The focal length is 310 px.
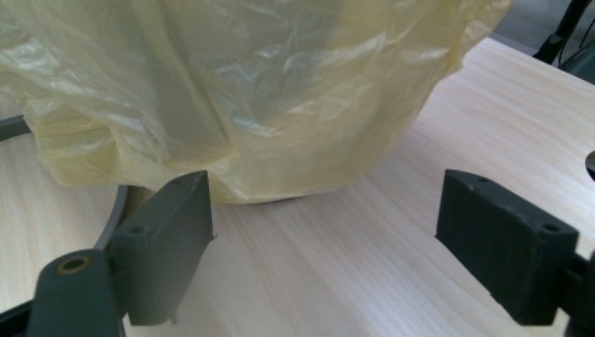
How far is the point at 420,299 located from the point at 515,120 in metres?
0.183

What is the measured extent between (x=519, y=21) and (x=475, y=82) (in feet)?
5.029

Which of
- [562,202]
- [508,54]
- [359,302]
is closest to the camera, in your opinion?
[359,302]

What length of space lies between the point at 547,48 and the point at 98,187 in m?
0.726

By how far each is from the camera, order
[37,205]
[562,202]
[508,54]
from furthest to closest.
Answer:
[508,54] > [37,205] > [562,202]

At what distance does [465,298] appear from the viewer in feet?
0.605

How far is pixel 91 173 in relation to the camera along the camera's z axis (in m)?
0.164

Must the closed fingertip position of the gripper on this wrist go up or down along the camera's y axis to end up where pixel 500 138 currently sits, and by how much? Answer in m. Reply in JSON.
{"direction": "up", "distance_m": 0.031}

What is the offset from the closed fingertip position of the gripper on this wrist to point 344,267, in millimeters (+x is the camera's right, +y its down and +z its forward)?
(22, 58, 86)

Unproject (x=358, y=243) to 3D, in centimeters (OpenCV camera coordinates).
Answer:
(4.2, 5.1, 20.8)

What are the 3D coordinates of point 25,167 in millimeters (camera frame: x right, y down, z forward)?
(-233, 0, 260)

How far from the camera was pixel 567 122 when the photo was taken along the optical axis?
0.840 feet

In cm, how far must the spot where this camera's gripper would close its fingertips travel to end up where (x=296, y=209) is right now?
11.5

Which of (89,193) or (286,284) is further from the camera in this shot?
(89,193)

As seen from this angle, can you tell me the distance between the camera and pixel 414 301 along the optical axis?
0.607 feet

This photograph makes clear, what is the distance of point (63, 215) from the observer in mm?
232

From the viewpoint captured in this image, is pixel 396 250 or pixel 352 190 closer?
pixel 396 250

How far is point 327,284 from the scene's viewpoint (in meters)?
0.194

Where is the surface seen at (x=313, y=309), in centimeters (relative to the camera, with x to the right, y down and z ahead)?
(1.0, 8.6, 18.6)

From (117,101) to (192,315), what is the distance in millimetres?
133

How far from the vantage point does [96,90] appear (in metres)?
0.124

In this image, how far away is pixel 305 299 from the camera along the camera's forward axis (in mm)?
189

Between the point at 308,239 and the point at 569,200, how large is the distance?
0.189 m

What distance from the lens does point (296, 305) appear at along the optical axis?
0.187 meters

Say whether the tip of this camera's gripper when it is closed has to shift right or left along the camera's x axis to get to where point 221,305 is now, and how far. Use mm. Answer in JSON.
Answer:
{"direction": "left", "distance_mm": 56}

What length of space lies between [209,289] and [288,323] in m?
0.055
